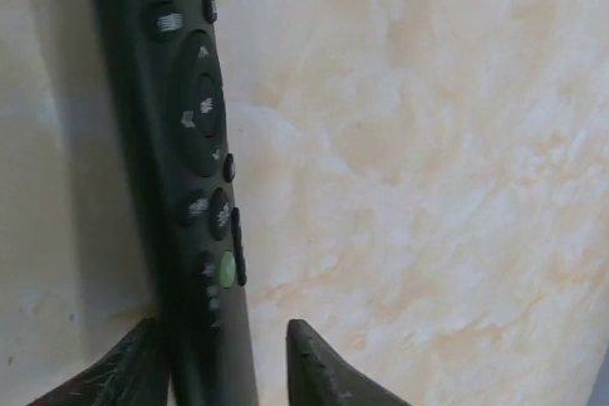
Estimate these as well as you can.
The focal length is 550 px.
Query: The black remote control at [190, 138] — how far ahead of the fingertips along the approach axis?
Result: 11 mm
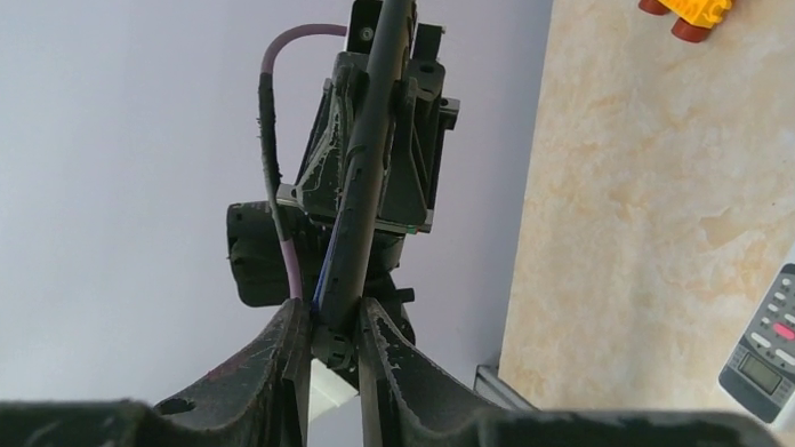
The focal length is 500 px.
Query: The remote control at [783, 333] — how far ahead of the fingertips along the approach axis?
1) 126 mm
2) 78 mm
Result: 2) 78 mm
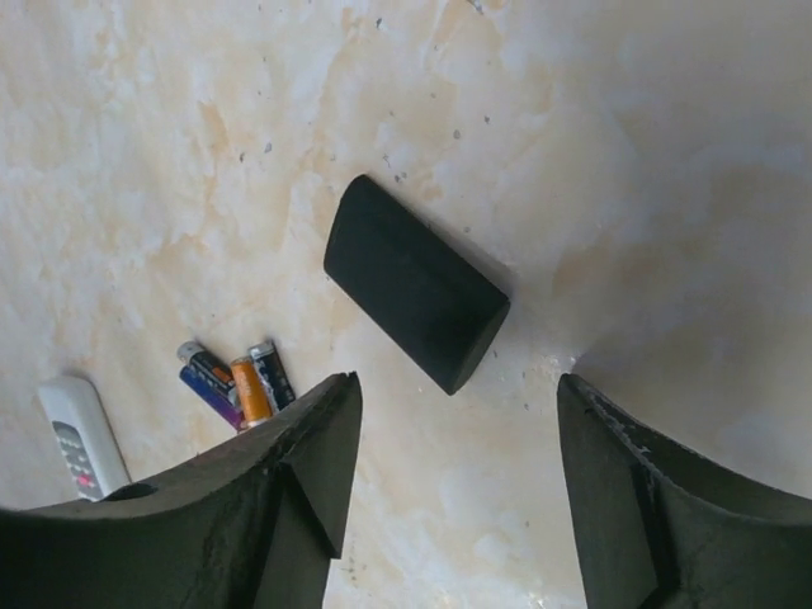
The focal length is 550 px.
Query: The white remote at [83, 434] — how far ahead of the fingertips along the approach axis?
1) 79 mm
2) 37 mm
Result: 1) 79 mm
